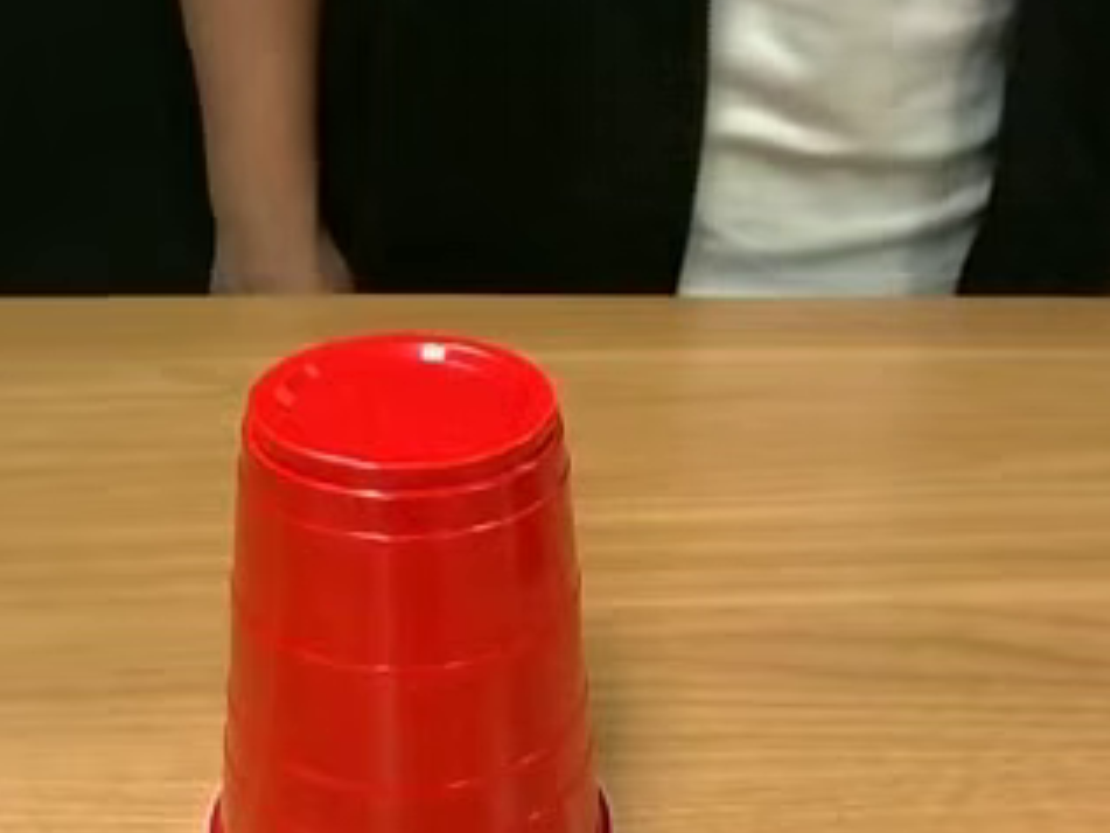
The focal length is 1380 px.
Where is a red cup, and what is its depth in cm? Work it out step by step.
Position in the image: (411, 824)
Edge pixels: (232, 658), (583, 658)
Apparent span = 583 − 232 = 351 px
Actual span ≈ 7.2 cm
Distance from the camera = focal length × actual span / apparent span = 1380 × 7.2 / 351 = 28.3 cm
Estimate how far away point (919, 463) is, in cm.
48.6
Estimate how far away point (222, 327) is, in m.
0.579
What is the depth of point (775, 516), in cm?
45.3
